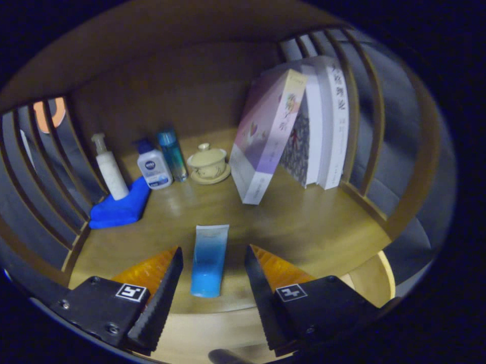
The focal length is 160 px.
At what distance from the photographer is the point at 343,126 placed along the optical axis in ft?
0.634

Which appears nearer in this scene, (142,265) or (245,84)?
(142,265)

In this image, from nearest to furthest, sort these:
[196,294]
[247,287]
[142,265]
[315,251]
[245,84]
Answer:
[142,265] < [196,294] < [247,287] < [315,251] < [245,84]

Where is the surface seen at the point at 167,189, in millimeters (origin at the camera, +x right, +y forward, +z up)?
(-157, 314, -19)

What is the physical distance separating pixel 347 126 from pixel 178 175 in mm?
336

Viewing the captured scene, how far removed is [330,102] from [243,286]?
0.951ft

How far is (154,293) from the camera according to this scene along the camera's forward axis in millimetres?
56

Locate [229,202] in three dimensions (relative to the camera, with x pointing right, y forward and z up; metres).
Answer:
(-0.022, 0.266, -0.039)

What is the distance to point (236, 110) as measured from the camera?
0.319 m

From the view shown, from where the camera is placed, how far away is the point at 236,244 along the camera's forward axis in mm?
190

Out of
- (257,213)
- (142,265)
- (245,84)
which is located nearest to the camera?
(142,265)

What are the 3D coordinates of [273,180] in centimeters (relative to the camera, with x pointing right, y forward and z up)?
(6.0, 31.4, 0.3)

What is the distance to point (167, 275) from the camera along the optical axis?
8.1 cm

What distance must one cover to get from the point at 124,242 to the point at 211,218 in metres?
0.151

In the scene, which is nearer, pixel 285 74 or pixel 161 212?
pixel 285 74

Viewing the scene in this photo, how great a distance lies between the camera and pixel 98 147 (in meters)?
0.234

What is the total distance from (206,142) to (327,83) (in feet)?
0.912

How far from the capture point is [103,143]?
9.53 inches

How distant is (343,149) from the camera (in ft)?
0.709

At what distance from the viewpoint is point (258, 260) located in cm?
10.8

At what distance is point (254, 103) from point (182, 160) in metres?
0.196

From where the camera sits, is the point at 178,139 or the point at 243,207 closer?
the point at 243,207

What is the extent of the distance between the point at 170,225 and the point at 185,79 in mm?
323
